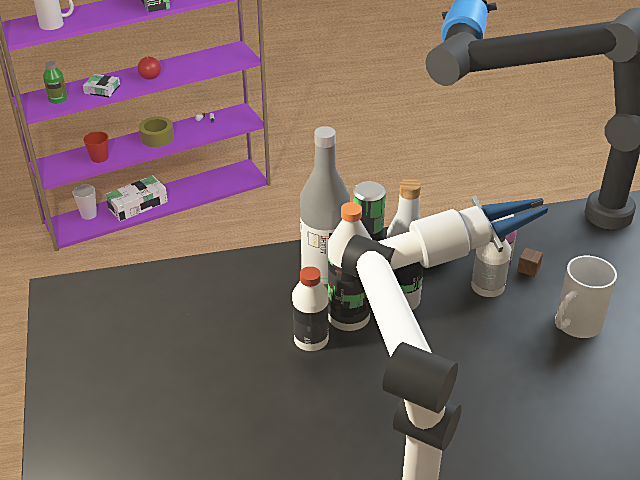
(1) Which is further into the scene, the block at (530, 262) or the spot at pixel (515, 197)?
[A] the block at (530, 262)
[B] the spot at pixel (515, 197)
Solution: [B] the spot at pixel (515, 197)
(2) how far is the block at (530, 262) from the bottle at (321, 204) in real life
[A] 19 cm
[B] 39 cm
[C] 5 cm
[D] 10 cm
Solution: [B] 39 cm
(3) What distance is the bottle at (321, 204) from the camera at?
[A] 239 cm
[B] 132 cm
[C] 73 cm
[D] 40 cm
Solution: [B] 132 cm
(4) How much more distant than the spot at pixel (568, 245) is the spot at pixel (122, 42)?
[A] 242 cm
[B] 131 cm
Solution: [A] 242 cm
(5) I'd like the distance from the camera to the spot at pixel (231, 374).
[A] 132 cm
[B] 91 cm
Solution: [A] 132 cm
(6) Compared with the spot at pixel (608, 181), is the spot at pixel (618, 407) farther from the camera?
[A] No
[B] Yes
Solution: [A] No
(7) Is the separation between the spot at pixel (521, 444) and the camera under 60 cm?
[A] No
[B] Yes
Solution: [A] No
